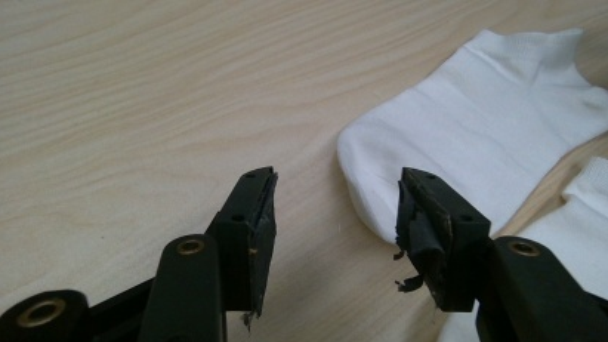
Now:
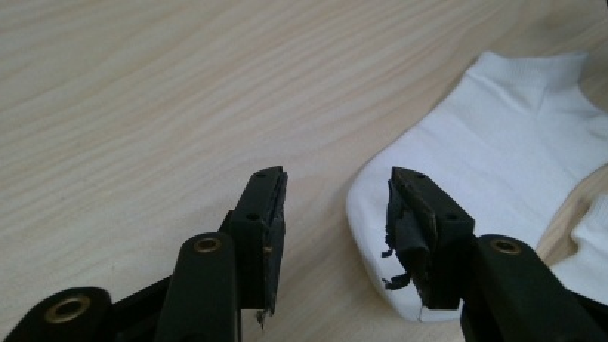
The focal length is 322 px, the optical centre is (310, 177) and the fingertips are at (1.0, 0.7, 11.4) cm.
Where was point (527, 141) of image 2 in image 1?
[520, 108]
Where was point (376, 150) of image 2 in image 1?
[372, 104]
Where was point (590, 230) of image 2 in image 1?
[582, 190]
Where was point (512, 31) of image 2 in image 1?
[511, 19]
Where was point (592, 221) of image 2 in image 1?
[583, 181]
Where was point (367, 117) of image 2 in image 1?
[366, 78]
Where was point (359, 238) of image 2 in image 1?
[350, 177]
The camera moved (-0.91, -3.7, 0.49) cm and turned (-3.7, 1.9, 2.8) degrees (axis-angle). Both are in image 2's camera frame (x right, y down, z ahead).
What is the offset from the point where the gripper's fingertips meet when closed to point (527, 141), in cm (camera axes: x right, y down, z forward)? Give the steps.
Match in image 1: (520, 108)
Lens distortion: small
Corrected for the turn = (520, 108) rotated by (3.7, -1.9, -2.8) degrees = (504, 78)
Disparity in y = 78 - 141 = -63 px
Pixels from centre = 78 - 177 = -99 px
Depth = (focal length * move down - pixels from centre * move ahead) / disparity = (322 * (-3.7) - (-99) * 0.49) / (-63) = (-1191.4 - (-48.51)) / (-63) = -1142.89 / (-63) = 18.1 cm
Right of the camera = (x - centre x) * depth / focal length = (527 - 310) * 18.1 / 322 = 12.2 cm
Down from the camera = (y - centre y) * depth / focal length = (141 - 177) * 18.1 / 322 = -2.0 cm
From the fingertips = (right, down, depth) - fingertips = (12.2, -2.0, 18.1) - (1.0, 0.7, 11.4) = (11.2, -2.7, 6.7) cm
Would the fingertips close on that exact spot? no
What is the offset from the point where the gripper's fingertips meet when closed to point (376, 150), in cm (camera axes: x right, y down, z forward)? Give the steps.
Match in image 1: (372, 104)
Lens distortion: small
Corrected for the turn = (372, 104) rotated by (3.7, -1.9, -2.8) degrees = (358, 80)
Disparity in y = 80 - 150 = -70 px
Pixels from centre = 80 - 177 = -97 px
Depth = (focal length * move down - pixels from centre * move ahead) / disparity = (322 * (-3.7) - (-97) * 0.49) / (-70) = (-1191.4 - (-47.53)) / (-70) = -1143.87 / (-70) = 16.3 cm
Right of the camera = (x - centre x) * depth / focal length = (376 - 310) * 16.3 / 322 = 3.3 cm
Down from the camera = (y - centre y) * depth / focal length = (150 - 177) * 16.3 / 322 = -1.4 cm
From the fingertips = (right, down, depth) - fingertips = (3.3, -1.4, 16.3) - (1.0, 0.7, 11.4) = (2.3, -2.1, 4.9) cm
Would the fingertips close on that exact spot? no
